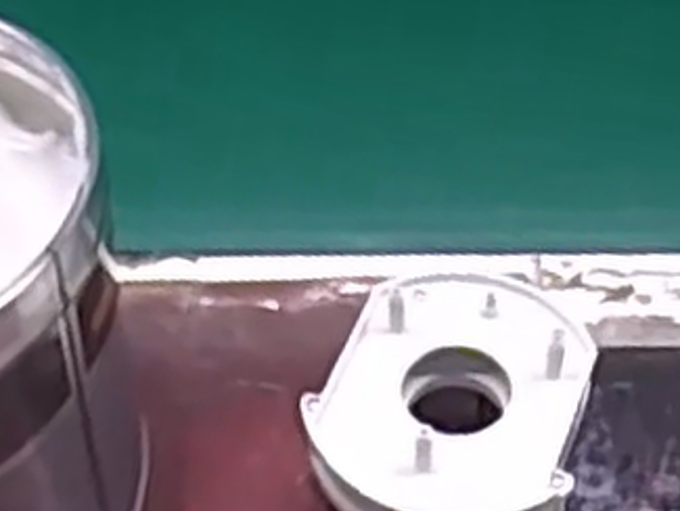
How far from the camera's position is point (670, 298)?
41.5cm

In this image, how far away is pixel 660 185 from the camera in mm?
1022

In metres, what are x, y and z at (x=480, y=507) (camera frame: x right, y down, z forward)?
(0.032, 0.057, 0.327)

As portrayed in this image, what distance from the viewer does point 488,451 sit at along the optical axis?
0.334m

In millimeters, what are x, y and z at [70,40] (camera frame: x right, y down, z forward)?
(-151, -120, 829)

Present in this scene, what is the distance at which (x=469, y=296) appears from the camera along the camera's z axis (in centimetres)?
36.2

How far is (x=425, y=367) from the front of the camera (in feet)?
1.165

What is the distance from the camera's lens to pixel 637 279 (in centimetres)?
41.9

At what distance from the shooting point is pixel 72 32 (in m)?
0.826

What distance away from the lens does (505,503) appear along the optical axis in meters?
0.327

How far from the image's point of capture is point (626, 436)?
37.7 centimetres
